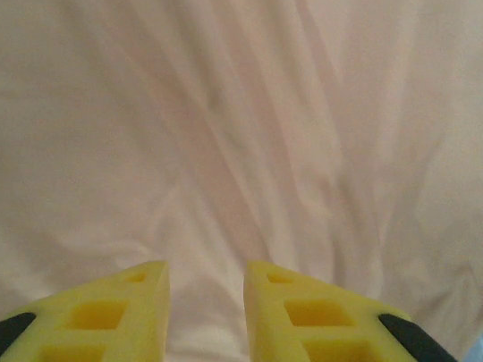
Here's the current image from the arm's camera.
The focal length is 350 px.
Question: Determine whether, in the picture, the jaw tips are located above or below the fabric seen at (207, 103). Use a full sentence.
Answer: The jaw tips appear below the fabric seen at (207, 103) in the picture.

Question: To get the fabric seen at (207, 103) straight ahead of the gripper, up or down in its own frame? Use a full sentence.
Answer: For pointing at the fabric seen at (207, 103), the required vertical shift in the gripper's frame is up.

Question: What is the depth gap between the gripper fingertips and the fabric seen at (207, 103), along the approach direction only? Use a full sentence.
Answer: Depth-wise, along the approach, the fabric seen at (207, 103) lies in front of the fingers by 3.2 in.

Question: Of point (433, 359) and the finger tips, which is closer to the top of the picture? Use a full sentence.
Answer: The finger tips are nearer the top of the picture than point (433, 359).

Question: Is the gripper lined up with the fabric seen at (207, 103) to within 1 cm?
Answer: No

